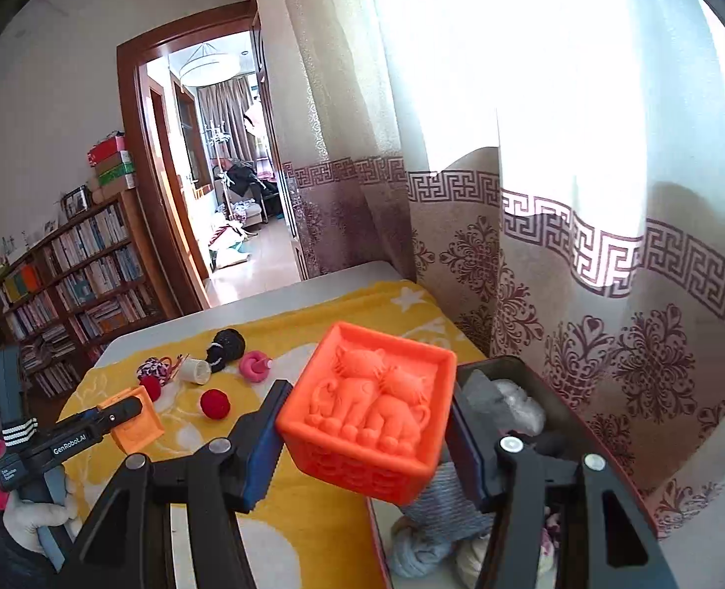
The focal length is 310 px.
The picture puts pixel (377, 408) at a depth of 98 mm.
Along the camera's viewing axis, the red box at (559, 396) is 212 mm out.
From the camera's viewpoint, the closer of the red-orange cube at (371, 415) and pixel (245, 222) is the red-orange cube at (371, 415).
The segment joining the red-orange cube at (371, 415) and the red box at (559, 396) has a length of 209 mm.
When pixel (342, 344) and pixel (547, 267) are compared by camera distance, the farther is pixel (547, 267).
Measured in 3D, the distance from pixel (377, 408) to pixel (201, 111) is 5482 mm.
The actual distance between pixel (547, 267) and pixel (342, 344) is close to 239 mm.
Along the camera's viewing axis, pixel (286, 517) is 214 mm out.
